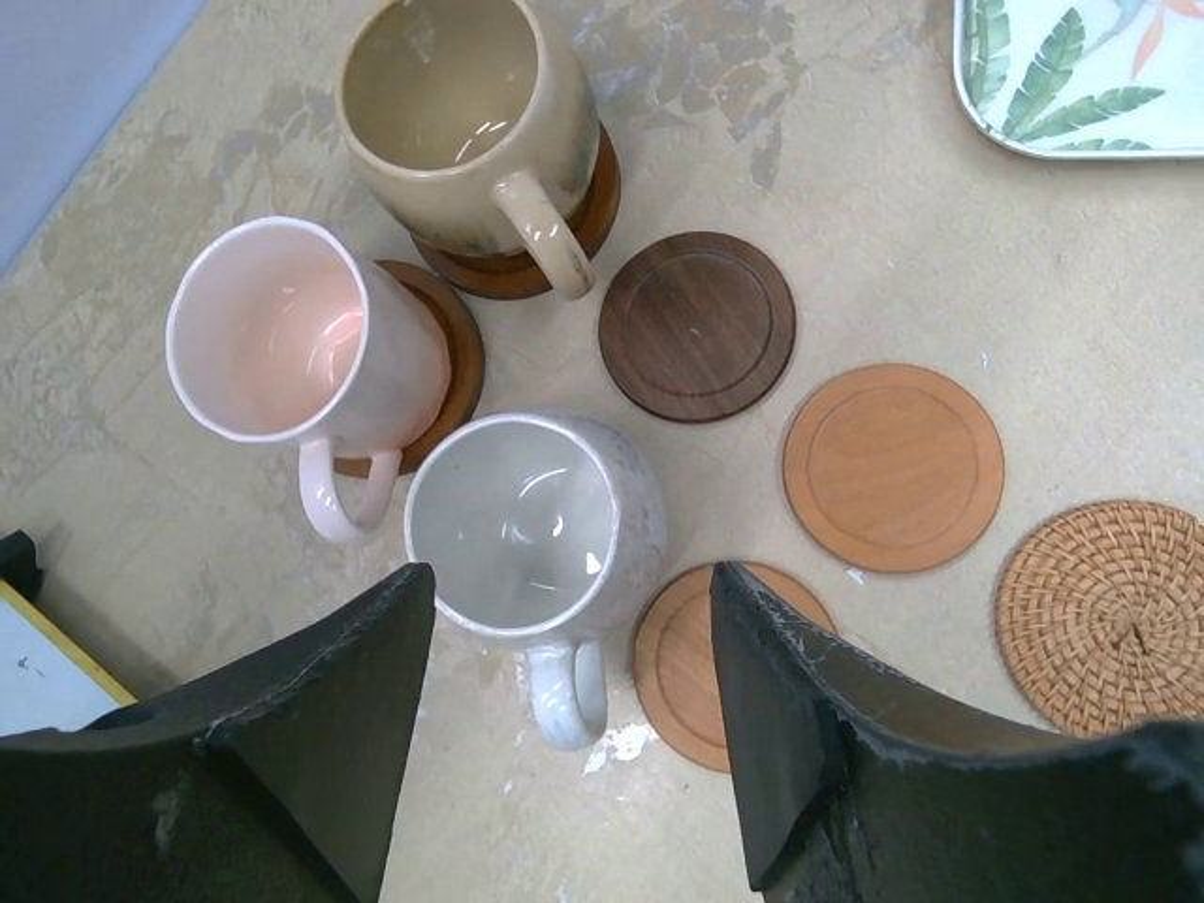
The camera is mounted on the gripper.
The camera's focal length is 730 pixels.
> For a two-finger grasp, how wide is the dark brown round wooden coaster at (697, 324)? A rough figure will do. Tell me briefly.
Best guess: 89 millimetres.
> What's the camera's distance to the ringed brown coaster at (1101, 591)? A rough figure will do. Tell me briefly.
About 291 millimetres from the camera.
> From this vantage point, how far off is the dark brown round wooden coaster at (697, 324)? A rough figure will do. Answer in a sentence.
The dark brown round wooden coaster at (697, 324) sits about 335 millimetres away.
